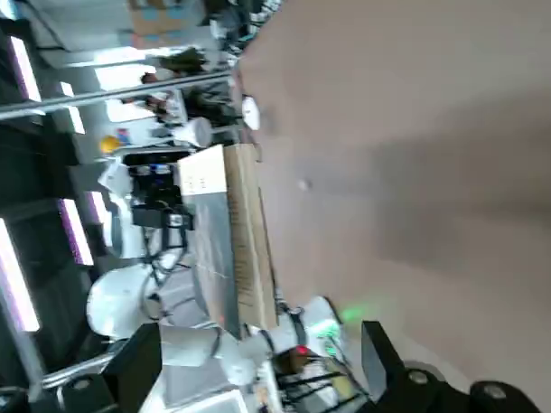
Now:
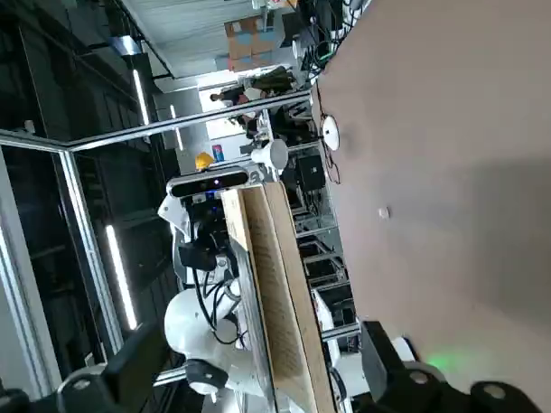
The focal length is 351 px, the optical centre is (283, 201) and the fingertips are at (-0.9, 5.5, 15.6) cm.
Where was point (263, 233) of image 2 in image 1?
[233, 184]
